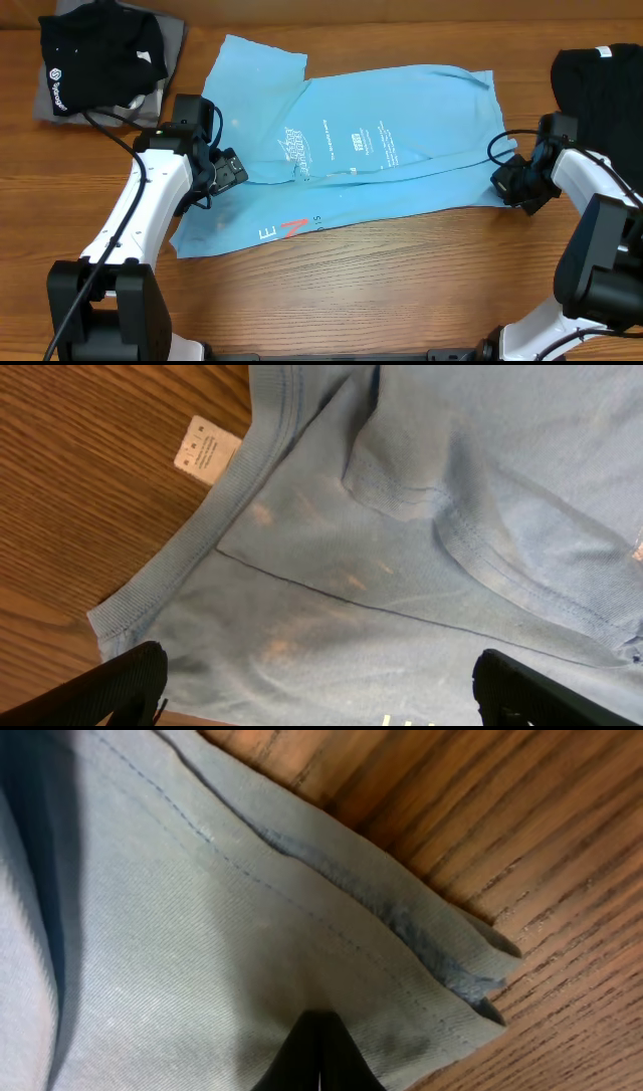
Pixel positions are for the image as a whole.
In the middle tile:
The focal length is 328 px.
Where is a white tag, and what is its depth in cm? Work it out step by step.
Pixel: (202, 447)
Endpoints: (191, 474), (219, 427)
Span in the image = √((219 − 191)² + (474 − 427)²) = 55 px
Real span ≈ 2.6 cm
Distance from the camera = focal length × real span / span in the image = 328 × 2.6 / 55 = 15.5 cm
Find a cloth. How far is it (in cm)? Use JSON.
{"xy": [402, 545], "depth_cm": 17.0}
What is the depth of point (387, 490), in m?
0.161
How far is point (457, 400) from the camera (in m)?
0.150
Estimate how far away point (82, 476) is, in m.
0.156
